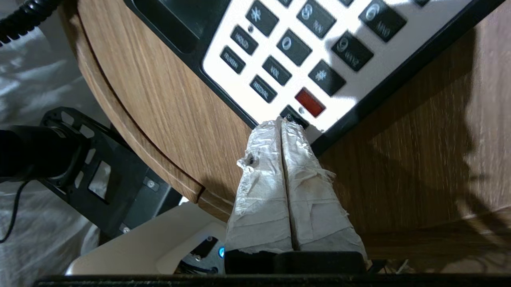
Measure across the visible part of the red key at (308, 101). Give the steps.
Real span ≈ 1.4 cm
Edges: (299, 92), (320, 113)
Apparent span = √((320 − 299)² + (113 − 92)²) = 30 px
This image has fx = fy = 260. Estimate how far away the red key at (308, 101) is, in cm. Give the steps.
Depth = focal length × real span ÷ apparent span = 260 × 1.4 ÷ 30 = 12.1 cm
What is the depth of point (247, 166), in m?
0.093
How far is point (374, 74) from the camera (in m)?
0.104
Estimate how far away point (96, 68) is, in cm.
22.3
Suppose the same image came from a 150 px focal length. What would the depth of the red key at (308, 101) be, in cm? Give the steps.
Depth = focal length × real span ÷ apparent span = 150 × 1.4 ÷ 30 = 7.0 cm
